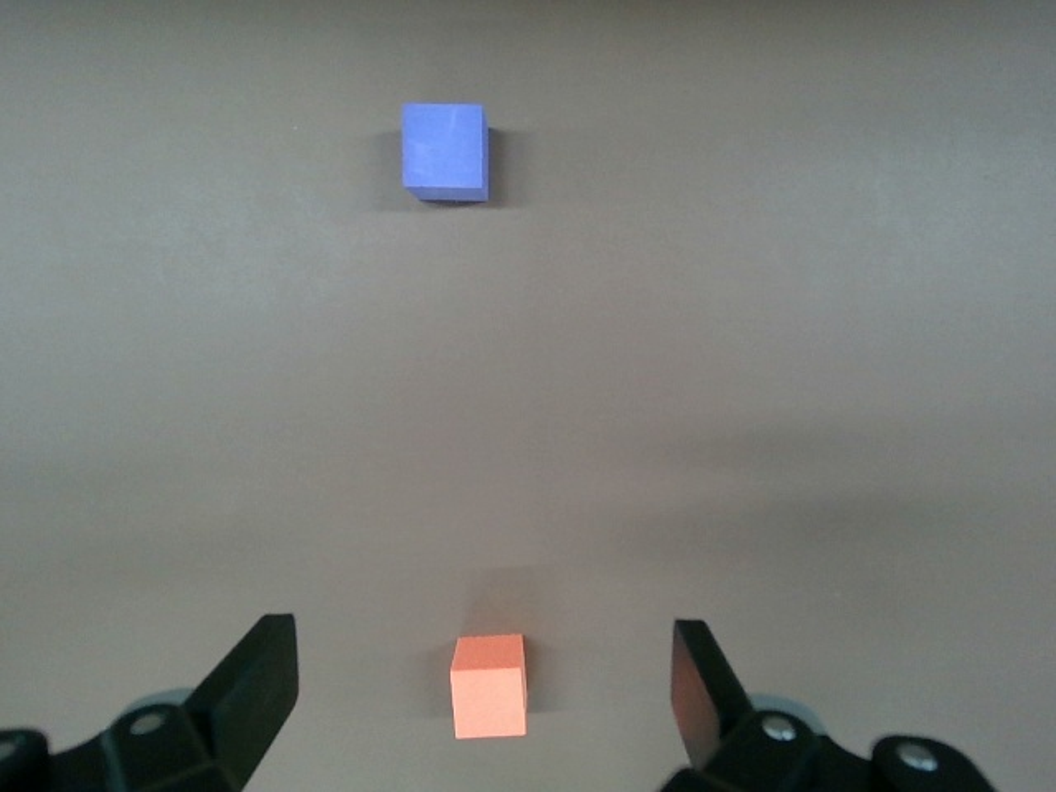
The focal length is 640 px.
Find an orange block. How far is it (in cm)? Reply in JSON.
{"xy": [487, 687], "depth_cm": 54.0}
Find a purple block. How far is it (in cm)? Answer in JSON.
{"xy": [444, 150], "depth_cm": 47.2}
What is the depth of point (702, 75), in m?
0.518
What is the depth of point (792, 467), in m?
0.569
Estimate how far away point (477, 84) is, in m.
0.519
